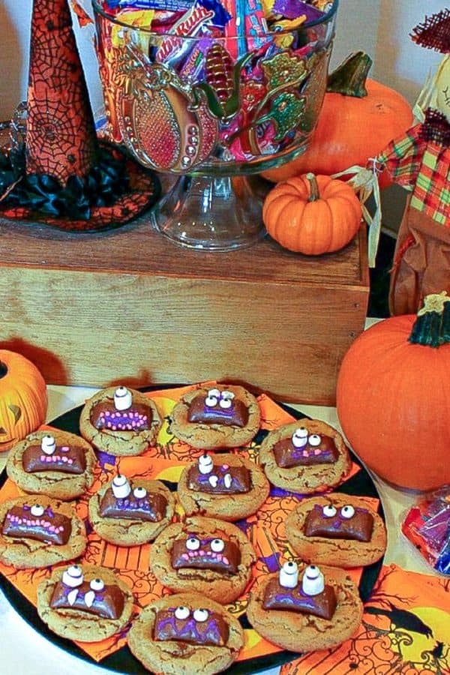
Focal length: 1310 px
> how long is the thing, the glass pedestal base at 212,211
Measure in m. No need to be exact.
0.11 m
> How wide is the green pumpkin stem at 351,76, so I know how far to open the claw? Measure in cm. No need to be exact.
4 cm
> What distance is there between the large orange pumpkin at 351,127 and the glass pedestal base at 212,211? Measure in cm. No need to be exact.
18 cm
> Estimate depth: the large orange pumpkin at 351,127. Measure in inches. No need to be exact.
54 in
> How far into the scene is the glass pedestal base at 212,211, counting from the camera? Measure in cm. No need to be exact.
132 cm
